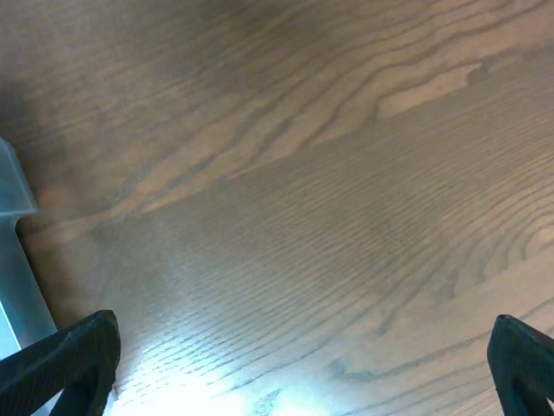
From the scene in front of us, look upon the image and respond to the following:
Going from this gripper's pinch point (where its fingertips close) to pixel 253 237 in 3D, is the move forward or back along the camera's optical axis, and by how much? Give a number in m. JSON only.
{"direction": "forward", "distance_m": 0.226}

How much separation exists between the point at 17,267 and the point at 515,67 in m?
0.47

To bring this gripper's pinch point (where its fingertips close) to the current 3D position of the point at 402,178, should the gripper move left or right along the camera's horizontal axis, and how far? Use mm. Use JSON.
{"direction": "right", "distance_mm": 109}

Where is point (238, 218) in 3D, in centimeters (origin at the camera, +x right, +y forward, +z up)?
(-3.2, 31.9, -0.9)

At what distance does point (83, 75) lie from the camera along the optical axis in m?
0.31

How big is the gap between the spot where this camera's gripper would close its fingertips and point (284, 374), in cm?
25.2

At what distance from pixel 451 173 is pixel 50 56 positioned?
14.02 inches

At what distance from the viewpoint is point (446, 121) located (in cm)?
34.5

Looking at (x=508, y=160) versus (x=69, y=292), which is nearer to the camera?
(x=69, y=292)

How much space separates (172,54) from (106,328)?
27.5 cm

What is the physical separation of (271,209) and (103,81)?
17.0 centimetres

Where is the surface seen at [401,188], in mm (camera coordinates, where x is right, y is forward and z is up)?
(115, 338, 18)

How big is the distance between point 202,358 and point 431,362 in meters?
0.21

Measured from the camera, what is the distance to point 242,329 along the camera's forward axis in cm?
31.8

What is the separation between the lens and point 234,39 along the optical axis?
32.1cm

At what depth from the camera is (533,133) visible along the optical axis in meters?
0.36

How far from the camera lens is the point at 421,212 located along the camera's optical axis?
34.0 centimetres

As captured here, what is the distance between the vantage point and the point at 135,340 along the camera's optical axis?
307 millimetres

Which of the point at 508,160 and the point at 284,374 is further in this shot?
the point at 508,160

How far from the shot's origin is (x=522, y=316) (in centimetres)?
35.2

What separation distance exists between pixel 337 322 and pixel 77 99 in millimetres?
282

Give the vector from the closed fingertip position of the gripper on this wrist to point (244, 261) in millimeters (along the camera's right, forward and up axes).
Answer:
(-34, 224, -11)

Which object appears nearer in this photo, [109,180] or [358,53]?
[109,180]

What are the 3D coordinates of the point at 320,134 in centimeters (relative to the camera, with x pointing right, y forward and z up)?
(3.9, 32.9, 6.5)

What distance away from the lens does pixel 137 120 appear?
0.31 metres
